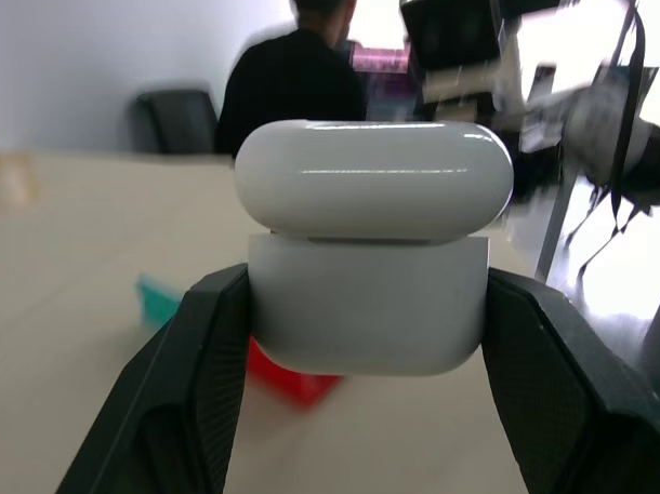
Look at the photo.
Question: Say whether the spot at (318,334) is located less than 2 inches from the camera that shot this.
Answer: No.

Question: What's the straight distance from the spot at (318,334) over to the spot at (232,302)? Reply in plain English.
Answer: The distance of the spot at (318,334) from the spot at (232,302) is about 0.8 inches.

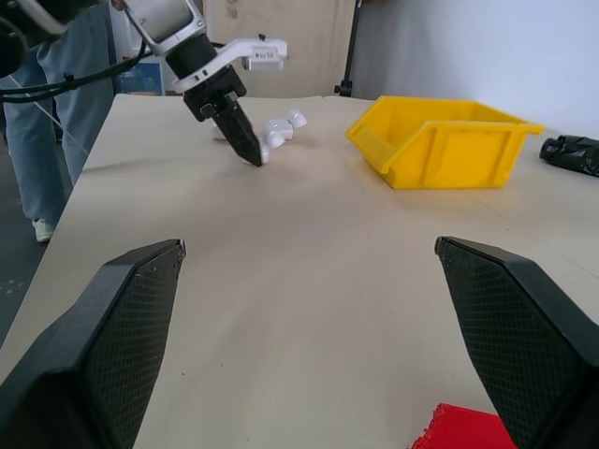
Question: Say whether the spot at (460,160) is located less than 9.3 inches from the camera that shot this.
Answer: No.

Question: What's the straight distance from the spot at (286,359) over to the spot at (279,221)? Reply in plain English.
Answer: The distance of the spot at (286,359) from the spot at (279,221) is about 5.9 inches.

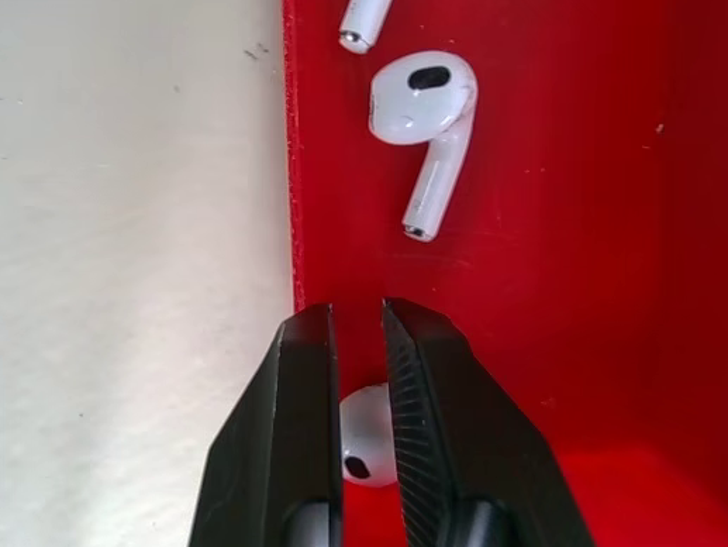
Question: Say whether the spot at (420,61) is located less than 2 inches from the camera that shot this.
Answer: No.

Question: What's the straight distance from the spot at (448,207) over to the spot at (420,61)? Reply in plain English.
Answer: The distance of the spot at (448,207) from the spot at (420,61) is about 1.1 inches.

